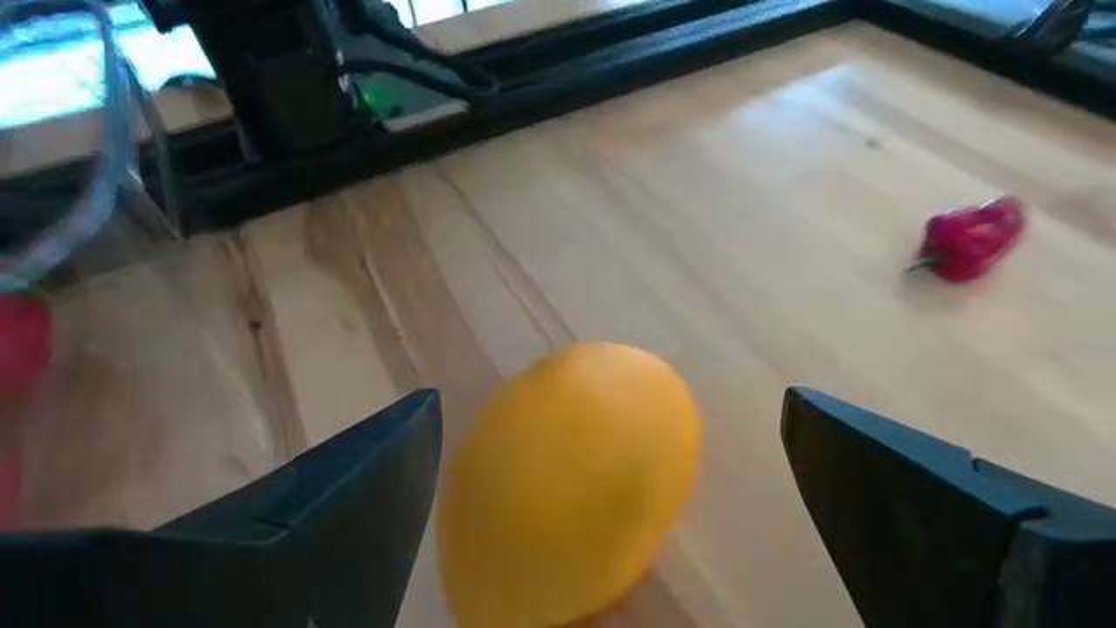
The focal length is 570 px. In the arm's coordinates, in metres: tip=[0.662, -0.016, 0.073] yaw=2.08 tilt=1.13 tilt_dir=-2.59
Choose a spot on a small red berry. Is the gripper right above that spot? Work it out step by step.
Small red berry: at (972, 239)
Going straight down, the gripper lands at: (626, 485)
Gap right in the picture ≈ 0.139 m
Gap up in the picture ≈ 0.109 m
Picture right, in the arm's axes = (cos(yaw), sin(yaw)) = (cos(2.08), sin(2.08)) = (-0.487, 0.873)
Picture up, in the arm's axes = (-sin(yaw), cos(yaw)) = (-0.873, -0.487)
Move = gap right × picture right + gap up × picture up = 0.139 × (-0.487, 0.873) + 0.109 × (-0.873, -0.487) = (-0.163, 0.068) m
Goal = tip + move = (0.662, -0.016) + (-0.163, 0.068) = (0.499, 0.052) m
Length of the move = √((-0.163)² + 0.068²) = 0.177 m
Lined up (within 0.02 m)? 0.177 ≥ 0.02, so no
